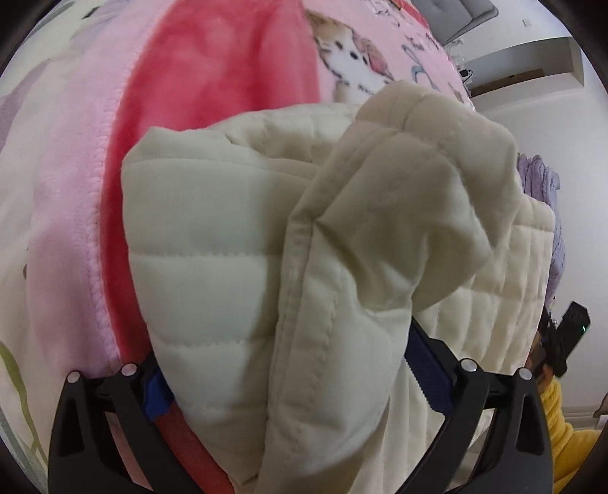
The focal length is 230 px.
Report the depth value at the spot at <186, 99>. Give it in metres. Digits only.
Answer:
0.072
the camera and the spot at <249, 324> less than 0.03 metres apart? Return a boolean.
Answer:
false
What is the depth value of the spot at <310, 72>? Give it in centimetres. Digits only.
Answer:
10.8
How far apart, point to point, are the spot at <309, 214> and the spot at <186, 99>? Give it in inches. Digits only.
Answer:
2.9
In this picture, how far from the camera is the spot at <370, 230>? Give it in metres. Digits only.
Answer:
0.060
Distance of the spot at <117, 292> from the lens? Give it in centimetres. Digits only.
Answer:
6.2
